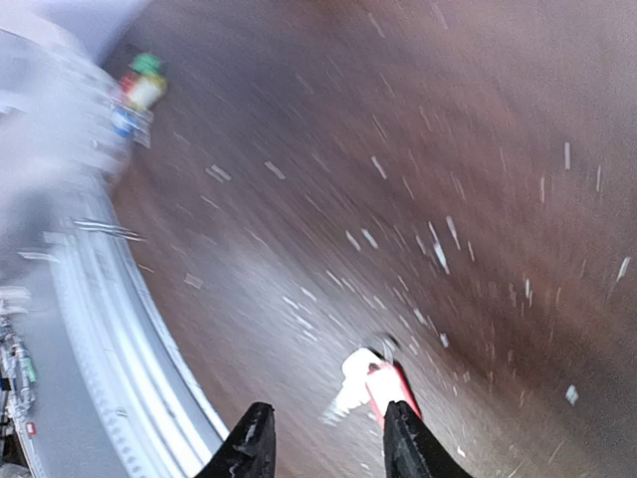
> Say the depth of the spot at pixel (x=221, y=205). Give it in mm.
Roughly 240 millimetres from the viewpoint.
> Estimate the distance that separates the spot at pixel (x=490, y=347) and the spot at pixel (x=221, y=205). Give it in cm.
Looks like 19.8 centimetres.
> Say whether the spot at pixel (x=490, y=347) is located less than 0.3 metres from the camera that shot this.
Yes
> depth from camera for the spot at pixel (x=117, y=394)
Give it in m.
The spot at pixel (x=117, y=394) sits about 0.258 metres away.
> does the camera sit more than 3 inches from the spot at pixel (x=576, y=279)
Yes
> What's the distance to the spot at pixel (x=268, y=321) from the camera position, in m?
Depth: 0.206 metres.
